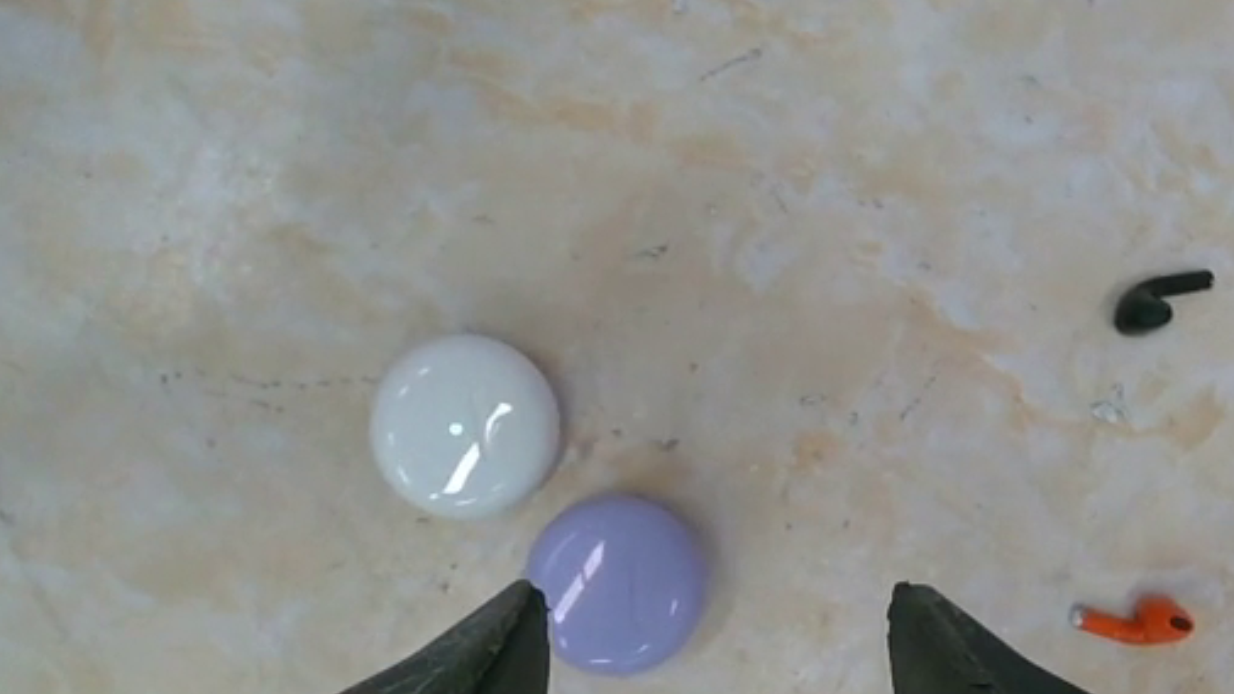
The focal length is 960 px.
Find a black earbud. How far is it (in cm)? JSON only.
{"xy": [1144, 309], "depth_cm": 26.6}
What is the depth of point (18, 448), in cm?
26.2
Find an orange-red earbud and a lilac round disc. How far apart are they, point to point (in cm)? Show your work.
Orange-red earbud: at (1159, 621), depth ≈ 27.3 cm
Lilac round disc: at (617, 565), depth ≈ 25.4 cm
Gap in the image plane ≈ 15.3 cm
Depth gap = 27.3 − 25.4 = 1.9 cm
Straight-line distance = √(gap in the image plane² + depth gap²) = √(15.3² + 1.9²) = 15.4 cm
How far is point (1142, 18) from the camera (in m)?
0.270
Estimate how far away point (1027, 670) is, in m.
0.105
